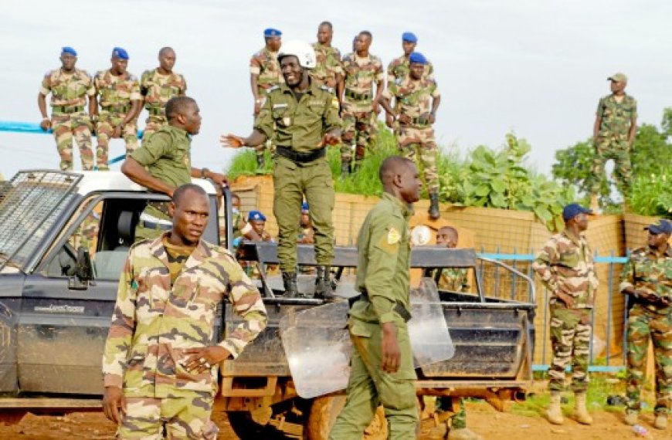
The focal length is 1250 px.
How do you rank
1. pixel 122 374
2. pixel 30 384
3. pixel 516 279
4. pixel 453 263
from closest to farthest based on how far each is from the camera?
1. pixel 122 374
2. pixel 30 384
3. pixel 453 263
4. pixel 516 279

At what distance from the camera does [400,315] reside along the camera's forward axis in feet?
22.9

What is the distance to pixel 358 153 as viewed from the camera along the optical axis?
1691cm

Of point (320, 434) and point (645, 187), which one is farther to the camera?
point (645, 187)

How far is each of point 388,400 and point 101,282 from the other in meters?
2.09

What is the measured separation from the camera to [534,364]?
540 inches

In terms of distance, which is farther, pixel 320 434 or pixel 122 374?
pixel 320 434

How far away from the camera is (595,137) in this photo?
58.4 feet

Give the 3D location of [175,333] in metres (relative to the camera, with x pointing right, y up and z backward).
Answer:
(-0.74, -0.52, -5.78)

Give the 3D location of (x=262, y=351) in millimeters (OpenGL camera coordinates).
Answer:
(-479, -856, -8102)

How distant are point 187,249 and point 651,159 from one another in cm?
2718

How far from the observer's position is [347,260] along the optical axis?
31.0ft

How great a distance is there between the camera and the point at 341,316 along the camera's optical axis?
8359 millimetres

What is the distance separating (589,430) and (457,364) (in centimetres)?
349

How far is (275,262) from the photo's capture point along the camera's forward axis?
30.2 feet

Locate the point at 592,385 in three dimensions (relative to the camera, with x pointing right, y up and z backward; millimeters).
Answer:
(2803, -1814, -13648)

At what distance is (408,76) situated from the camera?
53.3 feet

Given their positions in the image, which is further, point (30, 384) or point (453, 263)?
point (453, 263)

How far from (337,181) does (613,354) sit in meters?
4.10

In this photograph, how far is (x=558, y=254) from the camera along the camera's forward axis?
1152 cm

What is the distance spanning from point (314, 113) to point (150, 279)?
3.85 metres

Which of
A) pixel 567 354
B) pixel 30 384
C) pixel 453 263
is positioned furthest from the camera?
pixel 567 354

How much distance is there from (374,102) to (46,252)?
9599 millimetres
